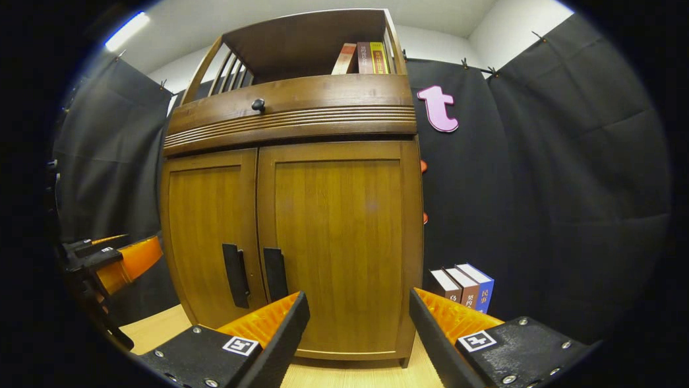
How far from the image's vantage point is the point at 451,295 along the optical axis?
0.34 meters

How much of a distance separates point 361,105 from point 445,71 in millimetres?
875

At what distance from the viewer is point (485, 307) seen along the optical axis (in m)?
0.33

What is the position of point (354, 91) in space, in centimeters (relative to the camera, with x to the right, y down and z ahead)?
(1.6, -20.4, 33.0)

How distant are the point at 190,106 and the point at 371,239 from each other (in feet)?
1.65

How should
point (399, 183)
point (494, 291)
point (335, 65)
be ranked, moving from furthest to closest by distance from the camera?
point (494, 291) → point (335, 65) → point (399, 183)

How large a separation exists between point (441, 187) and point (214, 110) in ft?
2.66

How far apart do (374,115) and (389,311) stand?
0.38 m

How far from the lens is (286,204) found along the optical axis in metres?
0.33

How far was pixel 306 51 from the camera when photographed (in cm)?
59.6

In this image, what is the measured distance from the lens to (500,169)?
76.8cm

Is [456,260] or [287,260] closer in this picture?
[287,260]

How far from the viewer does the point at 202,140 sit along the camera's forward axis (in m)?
0.34

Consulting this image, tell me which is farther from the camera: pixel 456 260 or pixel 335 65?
pixel 456 260

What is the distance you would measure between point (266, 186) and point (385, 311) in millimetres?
311

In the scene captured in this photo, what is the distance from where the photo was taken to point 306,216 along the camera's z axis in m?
0.32

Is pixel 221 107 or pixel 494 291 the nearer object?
pixel 221 107

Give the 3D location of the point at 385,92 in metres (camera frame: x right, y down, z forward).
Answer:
(0.071, -0.204, 0.326)

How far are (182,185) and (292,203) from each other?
0.25m

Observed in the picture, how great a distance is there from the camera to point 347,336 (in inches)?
12.06

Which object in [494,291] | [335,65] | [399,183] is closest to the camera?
[399,183]

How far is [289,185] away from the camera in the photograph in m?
0.33

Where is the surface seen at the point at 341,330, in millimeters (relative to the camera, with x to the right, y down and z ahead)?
(-7, 282, 307)
